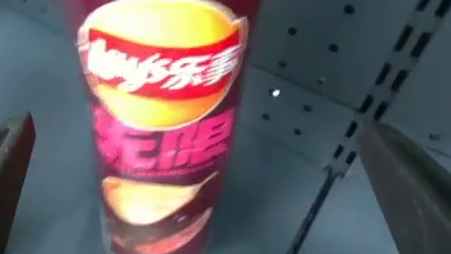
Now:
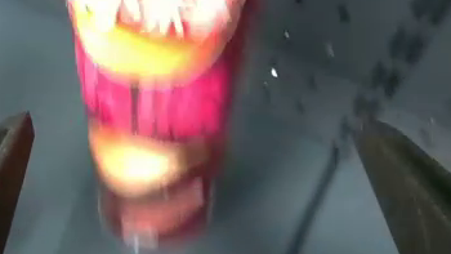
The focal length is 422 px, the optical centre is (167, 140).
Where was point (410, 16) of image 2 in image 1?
[392, 51]
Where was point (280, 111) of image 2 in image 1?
[279, 134]
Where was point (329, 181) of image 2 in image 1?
[325, 201]
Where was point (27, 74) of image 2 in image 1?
[45, 93]
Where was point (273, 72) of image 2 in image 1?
[274, 92]
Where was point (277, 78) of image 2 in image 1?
[277, 98]
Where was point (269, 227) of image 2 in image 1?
[266, 243]
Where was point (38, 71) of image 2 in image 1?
[55, 91]
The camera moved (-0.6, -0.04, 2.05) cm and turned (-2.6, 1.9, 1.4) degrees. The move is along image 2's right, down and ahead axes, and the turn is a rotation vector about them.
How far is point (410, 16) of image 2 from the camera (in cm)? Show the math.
In image 1: (392, 51)
Lens distortion: small
Without the rotation = (392, 51) rotated by (2.6, -1.9, -1.4) degrees = (374, 27)
Disparity in x = 374 - 410 = -36 px
Pixels from centre = 374 - 167 = 207 px
Depth = (focal length * move right - pixels from centre * move ahead) / disparity = (422 * (-0.6) - 207 * 2.05) / (-36) = (-253.2 - 424.35) / (-36) = -677.55 / (-36) = 18.8 cm
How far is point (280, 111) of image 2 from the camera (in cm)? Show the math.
In image 1: (279, 134)
Lens distortion: small
Without the rotation = (279, 134) rotated by (2.6, -1.9, -1.4) degrees = (264, 112)
Disparity in x = 264 - 280 = -16 px
Pixels from centre = 264 - 167 = 97 px
Depth = (focal length * move right - pixels from centre * move ahead) / disparity = (422 * (-0.6) - 97 * 2.05) / (-16) = (-253.2 - 198.85) / (-16) = -452.05 / (-16) = 28.3 cm
